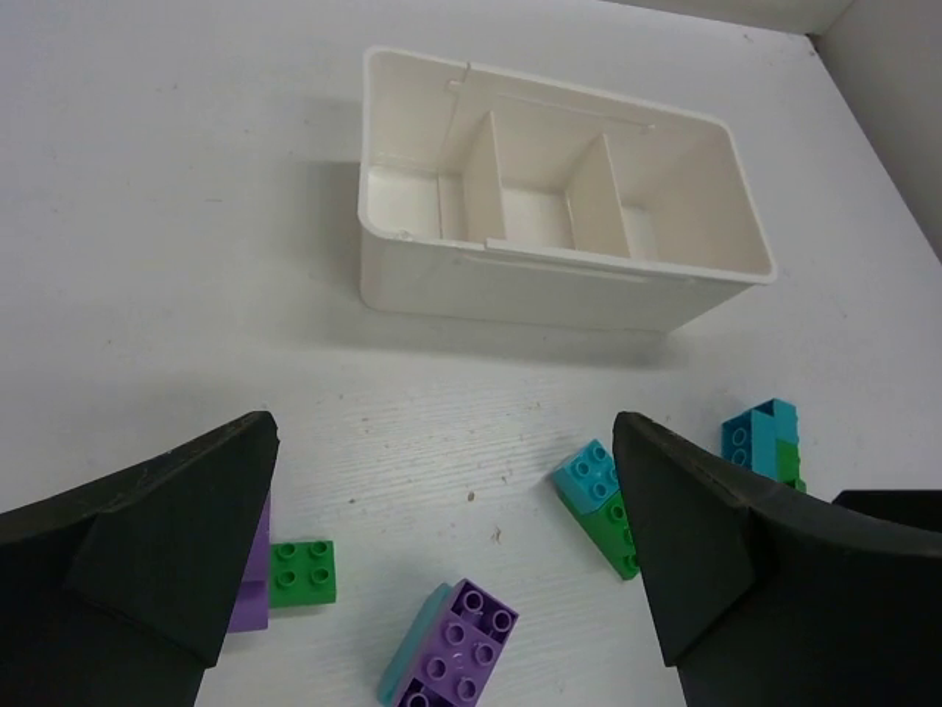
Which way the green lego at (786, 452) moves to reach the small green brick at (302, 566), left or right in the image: left.
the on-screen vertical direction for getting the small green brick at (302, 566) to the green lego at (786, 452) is up
